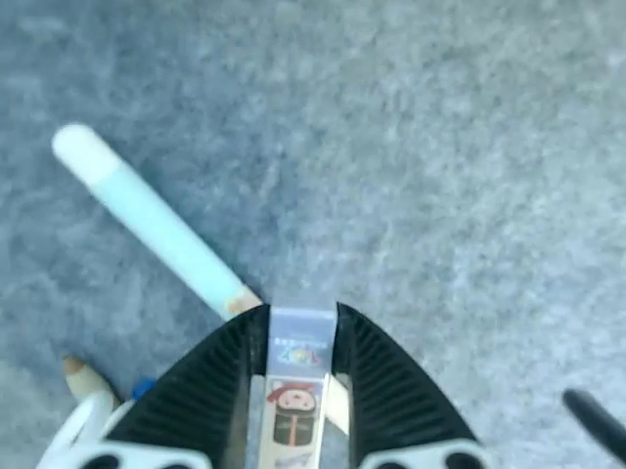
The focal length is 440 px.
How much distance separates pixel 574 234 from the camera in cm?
13.5

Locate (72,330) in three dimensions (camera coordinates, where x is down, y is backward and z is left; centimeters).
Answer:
(3.4, -15.5, 8.8)

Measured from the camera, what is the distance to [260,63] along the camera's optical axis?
4.47 inches

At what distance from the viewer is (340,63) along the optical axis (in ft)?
0.37

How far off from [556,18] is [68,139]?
0.413ft

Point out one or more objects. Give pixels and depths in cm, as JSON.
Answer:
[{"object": "small labelled block", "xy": [298, 386], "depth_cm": 12.1}, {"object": "pale blue pen", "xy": [148, 230], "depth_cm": 12.4}]

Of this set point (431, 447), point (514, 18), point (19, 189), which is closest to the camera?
point (431, 447)

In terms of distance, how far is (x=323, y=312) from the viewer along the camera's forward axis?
11.9cm

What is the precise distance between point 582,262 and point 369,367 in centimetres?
8.4

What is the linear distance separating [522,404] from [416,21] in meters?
0.14

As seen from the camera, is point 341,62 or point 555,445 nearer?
point 341,62

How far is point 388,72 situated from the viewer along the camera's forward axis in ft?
0.38

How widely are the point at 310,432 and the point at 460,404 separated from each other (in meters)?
0.07

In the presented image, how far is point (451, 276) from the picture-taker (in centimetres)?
14.3

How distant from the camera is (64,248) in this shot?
140 millimetres

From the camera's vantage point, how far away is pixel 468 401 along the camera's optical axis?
169 mm

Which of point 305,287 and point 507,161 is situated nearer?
point 507,161

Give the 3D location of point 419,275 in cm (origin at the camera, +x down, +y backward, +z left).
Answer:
(1.3, -14.3, -3.1)
